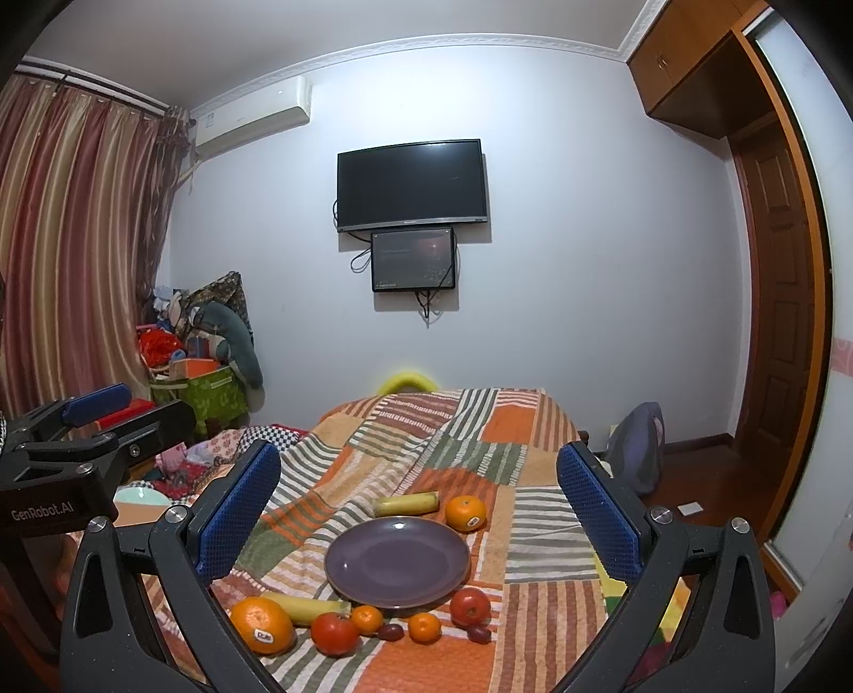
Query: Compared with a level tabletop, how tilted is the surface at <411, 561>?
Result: 6°
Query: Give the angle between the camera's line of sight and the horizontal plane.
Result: 12°
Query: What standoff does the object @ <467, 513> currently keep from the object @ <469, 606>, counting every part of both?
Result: 147 mm
